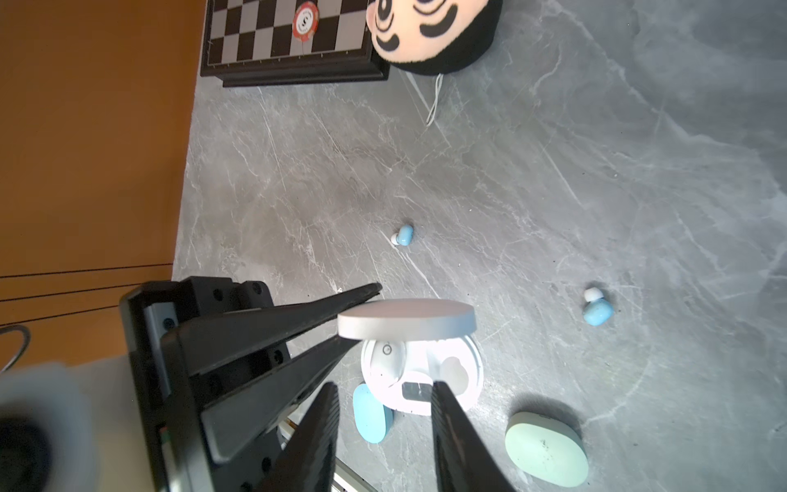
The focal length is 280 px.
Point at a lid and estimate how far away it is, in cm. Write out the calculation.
Pixel: (407, 324)
Endpoints: (337, 320), (476, 320)
Apparent size = 476 - 337 = 139 px
Physical size ≈ 5.4 cm
Distance = focal length · physical size / apparent size = 280 · 5.4 / 139 = 10.9 cm
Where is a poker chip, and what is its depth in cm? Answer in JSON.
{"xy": [305, 21], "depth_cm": 32.3}
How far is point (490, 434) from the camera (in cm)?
26.6
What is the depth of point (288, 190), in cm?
39.2
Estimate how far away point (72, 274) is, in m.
0.47
